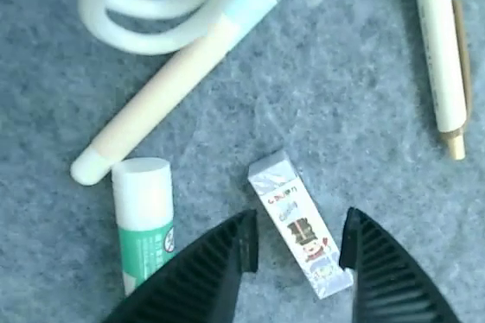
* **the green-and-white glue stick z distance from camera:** 136 mm
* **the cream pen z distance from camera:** 133 mm
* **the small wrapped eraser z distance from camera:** 147 mm
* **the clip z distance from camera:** 142 mm
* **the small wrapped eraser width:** 16 mm
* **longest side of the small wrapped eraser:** 61 mm
